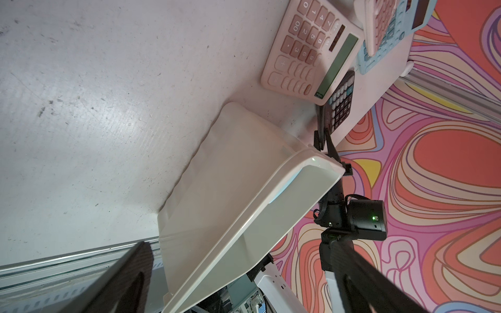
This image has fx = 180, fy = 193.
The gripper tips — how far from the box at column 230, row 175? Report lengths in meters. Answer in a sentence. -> From the fingertips, the distance to the box at column 230, row 175 comes to 0.111m.
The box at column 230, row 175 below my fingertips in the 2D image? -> No.
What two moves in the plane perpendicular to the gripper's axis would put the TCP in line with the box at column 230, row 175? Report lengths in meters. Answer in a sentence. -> To line the gripper up with the box at column 230, row 175 in its own frame, it should move 0.024m left and 0.023m down.
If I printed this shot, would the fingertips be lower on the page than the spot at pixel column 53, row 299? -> No.
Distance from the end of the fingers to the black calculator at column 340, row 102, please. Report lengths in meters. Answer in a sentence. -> The Euclidean distance from the gripper fingertips to the black calculator at column 340, row 102 is 0.415m.
